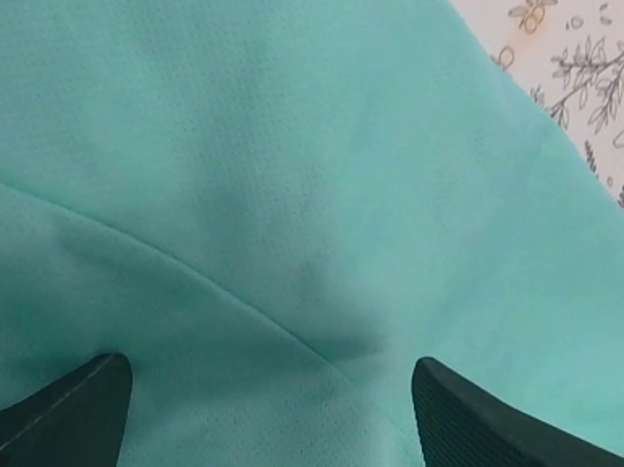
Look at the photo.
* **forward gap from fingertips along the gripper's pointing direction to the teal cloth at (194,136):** 3.3 cm
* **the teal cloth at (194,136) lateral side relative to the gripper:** left
